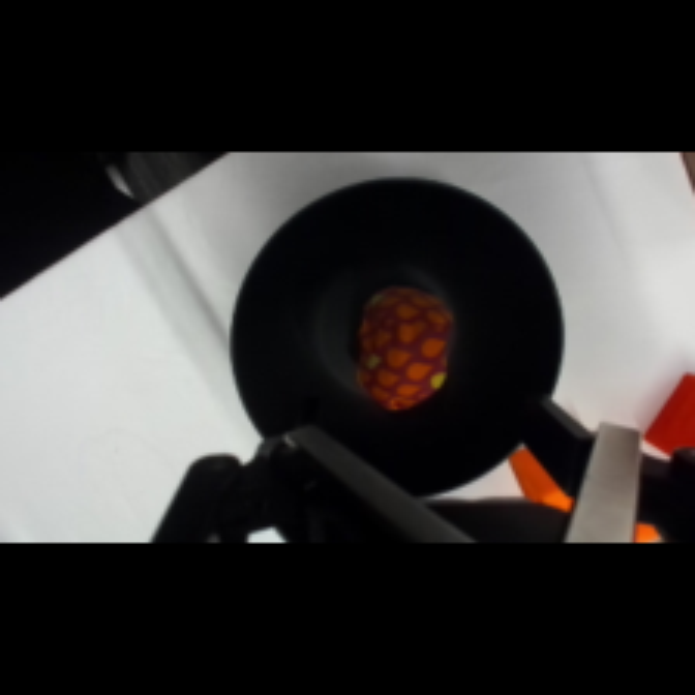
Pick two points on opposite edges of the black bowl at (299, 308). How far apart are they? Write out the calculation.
True size: about 17.0 cm
Opposite edges: (253, 270), (554, 387)
Size in pixels = sqrt((554 - 253)^2 + (387 - 270)^2) = 323 px
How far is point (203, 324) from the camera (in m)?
0.262
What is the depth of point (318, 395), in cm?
25.5
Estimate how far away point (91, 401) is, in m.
0.278
